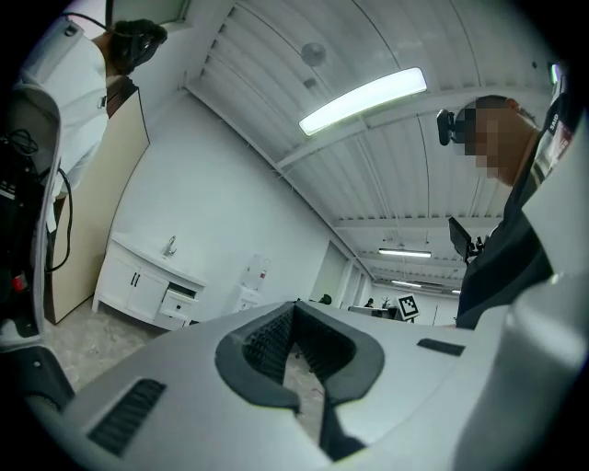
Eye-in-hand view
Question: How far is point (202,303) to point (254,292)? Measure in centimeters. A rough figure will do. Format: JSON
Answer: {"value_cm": 78}

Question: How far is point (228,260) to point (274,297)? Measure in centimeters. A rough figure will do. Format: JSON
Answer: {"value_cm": 112}

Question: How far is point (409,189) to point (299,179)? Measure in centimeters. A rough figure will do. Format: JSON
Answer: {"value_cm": 192}

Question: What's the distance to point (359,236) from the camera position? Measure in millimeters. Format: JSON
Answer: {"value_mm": 3728}

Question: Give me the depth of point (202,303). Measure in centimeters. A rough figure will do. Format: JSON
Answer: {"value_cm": 161}

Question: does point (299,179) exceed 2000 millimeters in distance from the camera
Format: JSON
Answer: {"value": true}

